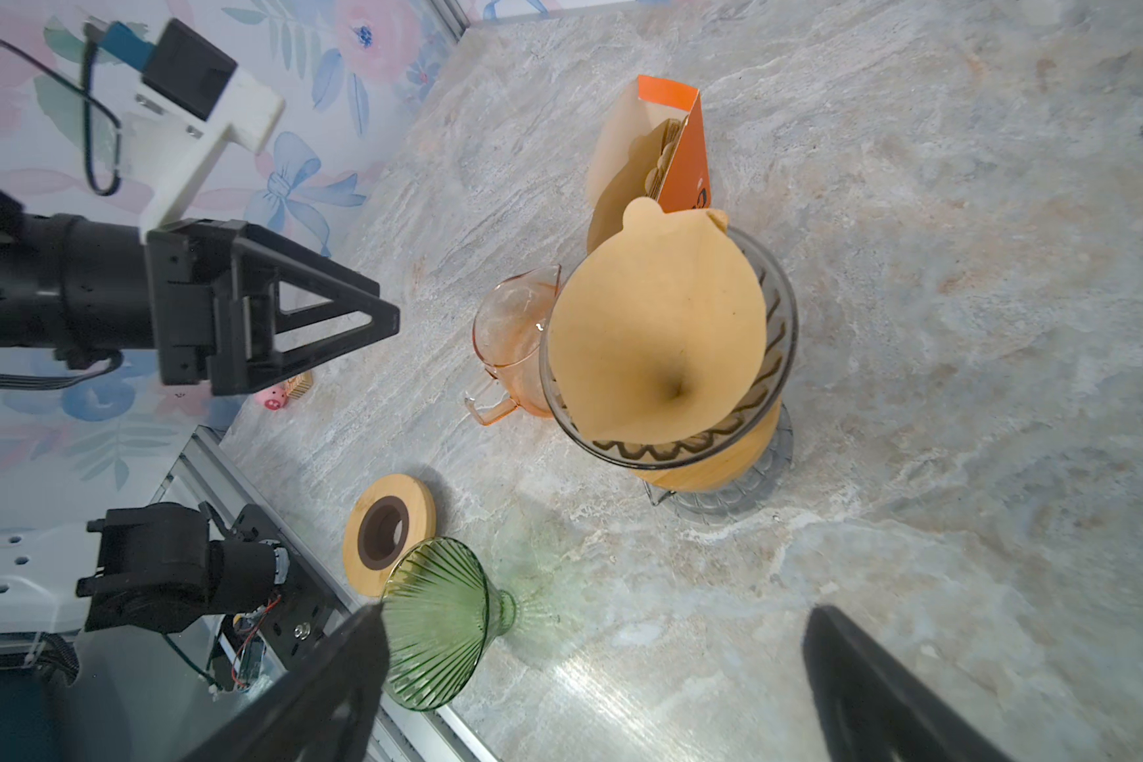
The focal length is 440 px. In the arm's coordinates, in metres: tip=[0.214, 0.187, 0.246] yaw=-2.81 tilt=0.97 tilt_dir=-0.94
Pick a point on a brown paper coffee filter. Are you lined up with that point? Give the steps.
Brown paper coffee filter: at (656, 333)
Going straight down, the gripper lands at: (736, 609)
Offset right in the image ≈ -0.007 m
Offset up in the image ≈ 0.124 m
Image right, in the arm's axes = (cos(yaw), sin(yaw)) = (cos(-2.81), sin(-2.81)) = (-0.946, -0.326)
Image up, in the arm's axes = (-sin(yaw), cos(yaw)) = (0.326, -0.946)
Move = offset right · image right + offset up · image up = -0.007 · (-0.946, -0.326) + 0.124 · (0.326, -0.946) = (0.047, -0.115) m
New position = tip + move = (0.214, 0.187) + (0.047, -0.115) = (0.261, 0.072) m
Length of the move = √(0.047² + (-0.115)²) = 0.124 m
Lined up (within 0.02 m)? 0.124 ≥ 0.02, so no
